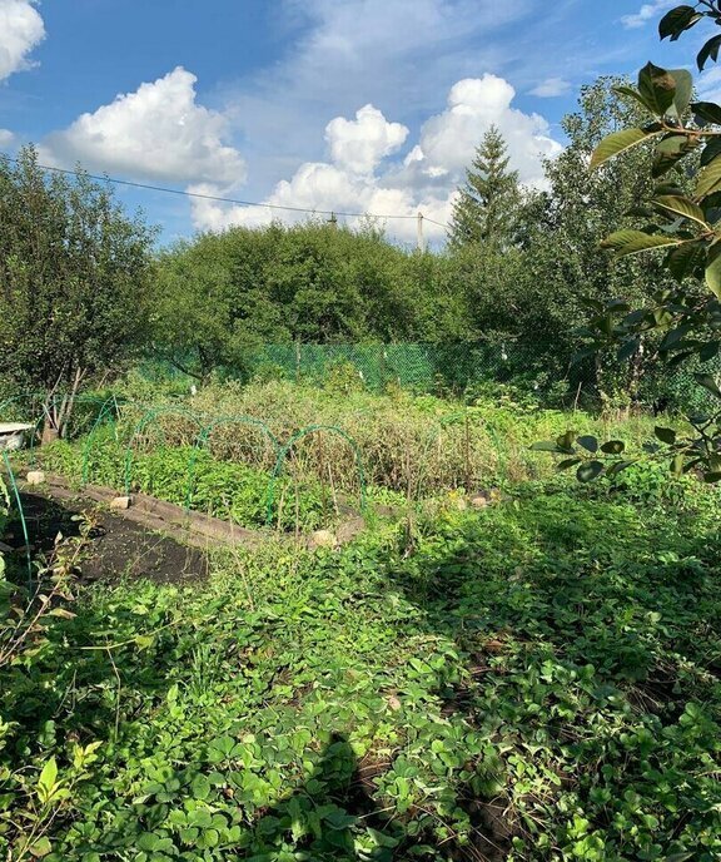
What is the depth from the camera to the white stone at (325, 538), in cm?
474.6
